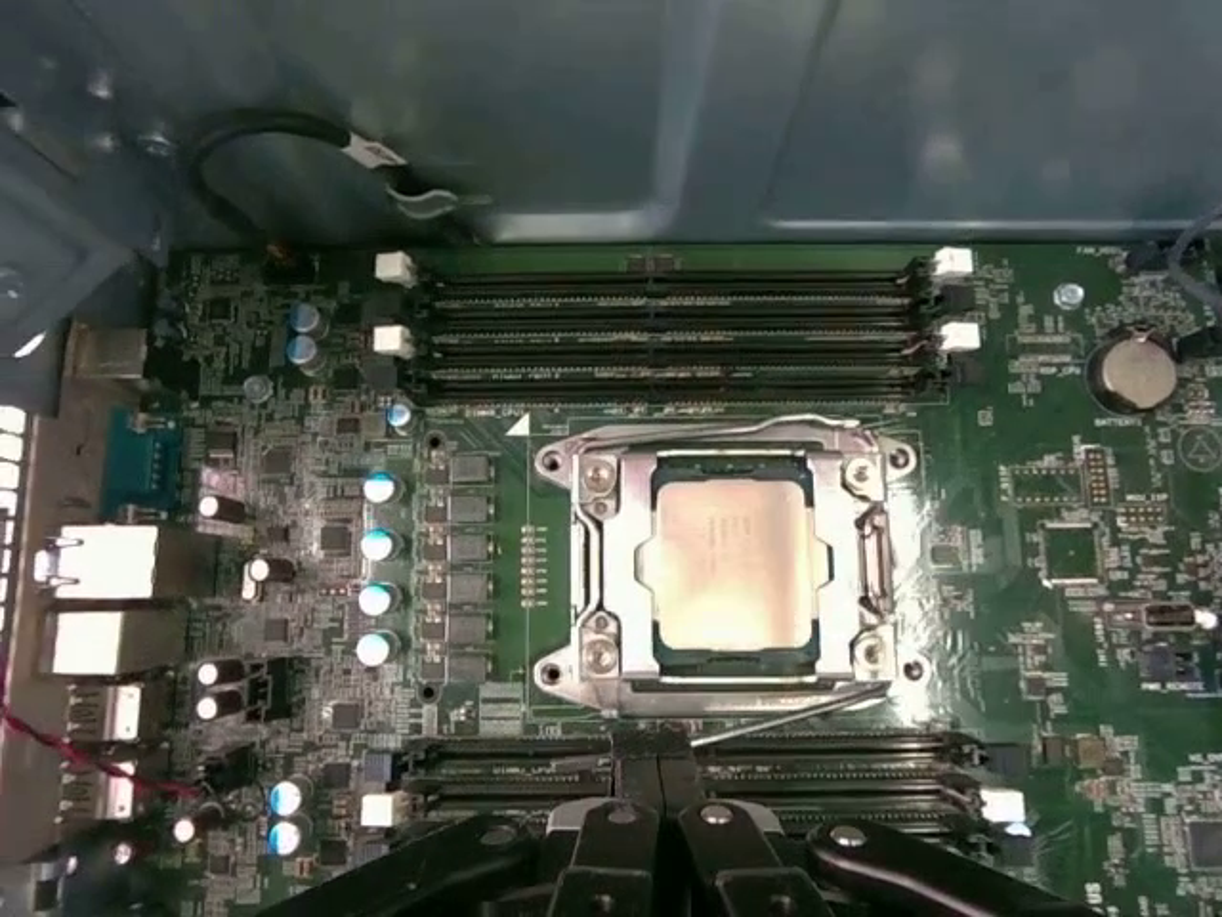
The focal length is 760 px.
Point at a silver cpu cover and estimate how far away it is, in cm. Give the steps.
Position in the image: (707, 562)
Endpoints: (571, 565), (890, 565)
Size in pixels = 890 - 571 = 319 px
Actual size ~ 8.2 cm
Distance from the camera = focal length * actual size / size in pixels = 760 * 8.2 / 319 = 19.5 cm
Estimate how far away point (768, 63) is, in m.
0.146
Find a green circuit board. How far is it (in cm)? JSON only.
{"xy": [1054, 514], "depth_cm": 20.4}
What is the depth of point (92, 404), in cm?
18.8
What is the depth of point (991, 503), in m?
0.204
